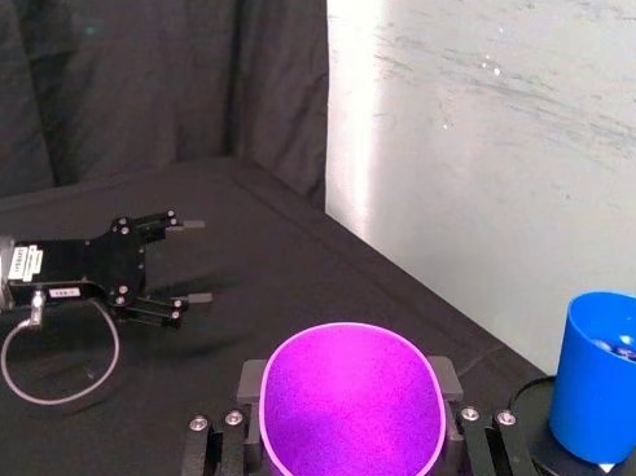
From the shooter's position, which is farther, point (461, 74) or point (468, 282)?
point (468, 282)

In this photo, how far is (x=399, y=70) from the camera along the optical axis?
940 millimetres

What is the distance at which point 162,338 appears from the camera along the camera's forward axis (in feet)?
1.652

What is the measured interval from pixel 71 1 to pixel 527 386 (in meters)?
0.727

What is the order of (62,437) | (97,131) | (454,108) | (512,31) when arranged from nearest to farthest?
(62,437) < (512,31) < (97,131) < (454,108)

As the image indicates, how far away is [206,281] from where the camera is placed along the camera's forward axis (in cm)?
58.6

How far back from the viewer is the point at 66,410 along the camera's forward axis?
1.392ft

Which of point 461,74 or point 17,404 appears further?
point 461,74

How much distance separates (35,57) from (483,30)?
2.131 feet

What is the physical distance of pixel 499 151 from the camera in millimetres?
794

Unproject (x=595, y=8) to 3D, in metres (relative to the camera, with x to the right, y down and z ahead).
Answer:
(0.339, -0.282, 0.612)

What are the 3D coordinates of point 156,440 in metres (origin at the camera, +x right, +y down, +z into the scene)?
(-0.127, 0.159, 0.405)

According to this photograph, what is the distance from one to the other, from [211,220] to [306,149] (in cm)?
31.4

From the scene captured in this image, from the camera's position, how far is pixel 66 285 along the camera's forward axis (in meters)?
0.386

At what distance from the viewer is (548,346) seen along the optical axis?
818mm

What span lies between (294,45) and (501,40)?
347 mm

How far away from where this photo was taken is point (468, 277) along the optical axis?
0.933m
